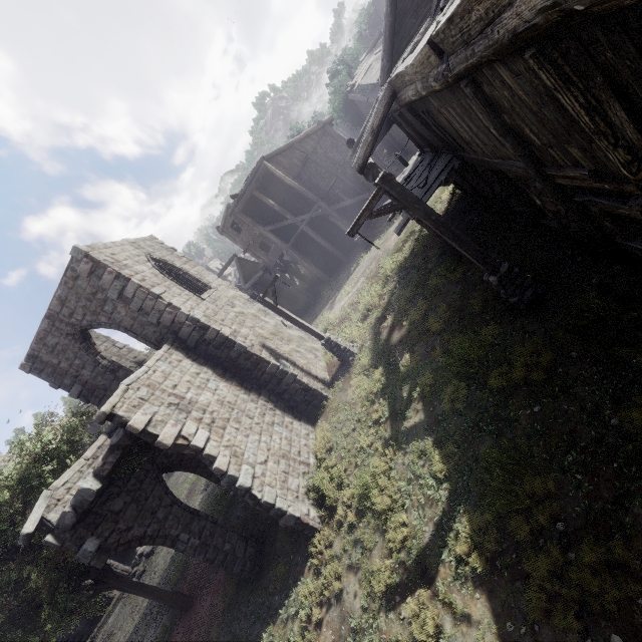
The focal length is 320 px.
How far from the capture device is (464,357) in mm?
8875

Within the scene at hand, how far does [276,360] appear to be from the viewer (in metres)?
13.9

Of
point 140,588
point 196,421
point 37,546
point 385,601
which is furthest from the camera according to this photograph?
point 140,588

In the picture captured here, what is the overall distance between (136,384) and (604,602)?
430 inches

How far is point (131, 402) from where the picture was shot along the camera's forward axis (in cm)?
912

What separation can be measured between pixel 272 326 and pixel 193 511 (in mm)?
8792

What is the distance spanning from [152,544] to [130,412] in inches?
168

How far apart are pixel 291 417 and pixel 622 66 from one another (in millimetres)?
12876

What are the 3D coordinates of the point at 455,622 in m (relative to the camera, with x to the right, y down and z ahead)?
(2.23, 4.98, 5.30)

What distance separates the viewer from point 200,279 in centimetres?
1620

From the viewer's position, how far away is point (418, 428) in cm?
887

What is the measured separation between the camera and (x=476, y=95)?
532cm

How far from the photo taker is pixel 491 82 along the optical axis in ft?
15.6

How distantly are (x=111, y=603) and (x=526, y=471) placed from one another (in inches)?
1154

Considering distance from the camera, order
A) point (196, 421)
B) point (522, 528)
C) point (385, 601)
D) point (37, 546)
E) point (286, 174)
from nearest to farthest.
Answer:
point (522, 528)
point (385, 601)
point (196, 421)
point (37, 546)
point (286, 174)

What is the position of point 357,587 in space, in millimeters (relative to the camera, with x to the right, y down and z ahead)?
(865, 6291, 7582)

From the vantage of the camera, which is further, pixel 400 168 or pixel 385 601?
pixel 400 168

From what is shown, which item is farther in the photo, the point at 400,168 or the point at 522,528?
the point at 400,168

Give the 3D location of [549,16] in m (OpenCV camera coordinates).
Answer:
(1.97, -2.63, 2.77)

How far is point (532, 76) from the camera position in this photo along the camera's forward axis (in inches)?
151

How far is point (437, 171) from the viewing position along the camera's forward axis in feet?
36.1

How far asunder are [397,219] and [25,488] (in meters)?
23.2

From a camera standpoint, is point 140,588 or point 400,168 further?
point 400,168
